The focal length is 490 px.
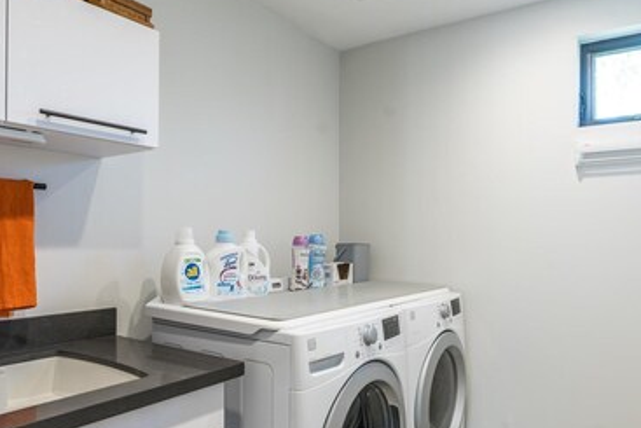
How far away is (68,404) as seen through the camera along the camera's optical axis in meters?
1.01

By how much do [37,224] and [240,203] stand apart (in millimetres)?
928

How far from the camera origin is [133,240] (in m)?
1.87

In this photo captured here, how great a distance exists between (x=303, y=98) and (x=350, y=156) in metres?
0.46

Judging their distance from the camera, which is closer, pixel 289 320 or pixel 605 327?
pixel 289 320

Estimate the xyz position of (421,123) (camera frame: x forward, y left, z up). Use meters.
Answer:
(2.74, -0.56, 0.50)

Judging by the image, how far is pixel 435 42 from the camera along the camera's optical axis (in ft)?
8.93

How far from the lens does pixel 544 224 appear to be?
2.36 m

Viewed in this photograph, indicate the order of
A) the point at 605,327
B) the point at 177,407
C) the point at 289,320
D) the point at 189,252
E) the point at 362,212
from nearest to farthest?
the point at 177,407 < the point at 289,320 < the point at 189,252 < the point at 605,327 < the point at 362,212

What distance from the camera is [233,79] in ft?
7.66

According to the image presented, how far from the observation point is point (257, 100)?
2474 millimetres

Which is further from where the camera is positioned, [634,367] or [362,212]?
[362,212]

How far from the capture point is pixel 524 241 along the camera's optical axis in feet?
7.90

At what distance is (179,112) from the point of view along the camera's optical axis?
2066mm

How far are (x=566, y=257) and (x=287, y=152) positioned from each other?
148 centimetres

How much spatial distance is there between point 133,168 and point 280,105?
973 mm

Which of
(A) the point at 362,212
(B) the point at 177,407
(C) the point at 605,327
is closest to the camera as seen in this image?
(B) the point at 177,407

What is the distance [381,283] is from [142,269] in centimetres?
126

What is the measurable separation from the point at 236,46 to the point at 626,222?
194cm

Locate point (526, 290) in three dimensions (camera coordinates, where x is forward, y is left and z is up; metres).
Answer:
(2.40, -1.01, -0.38)

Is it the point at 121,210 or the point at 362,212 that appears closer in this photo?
the point at 121,210

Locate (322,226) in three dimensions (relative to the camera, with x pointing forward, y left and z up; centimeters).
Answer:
(289, -1, -8)

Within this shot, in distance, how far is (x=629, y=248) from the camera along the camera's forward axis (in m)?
2.16
